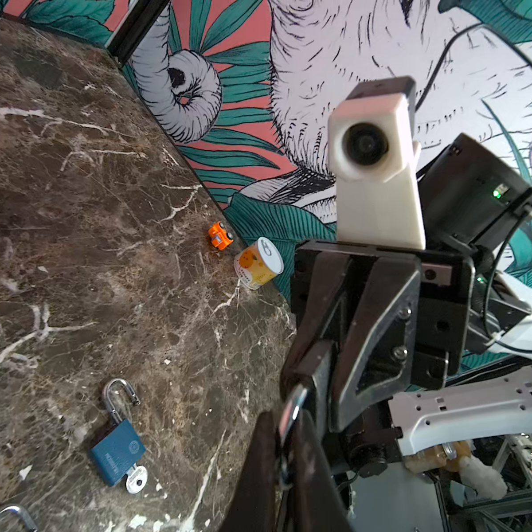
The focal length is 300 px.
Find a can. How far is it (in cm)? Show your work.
Position in the image: (258, 264)
Edge pixels: (238, 276), (278, 250)
Span in the image = sqrt((278 - 238)^2 + (276 - 250)^2) = 48 px
Real span: about 9.1 cm
Distance from the camera = focal length * real span / span in the image = 300 * 9.1 / 48 = 56.9 cm
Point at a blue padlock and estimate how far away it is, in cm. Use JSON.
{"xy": [119, 449], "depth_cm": 26.2}
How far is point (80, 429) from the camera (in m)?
0.259
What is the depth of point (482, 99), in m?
0.521
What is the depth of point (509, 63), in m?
0.496
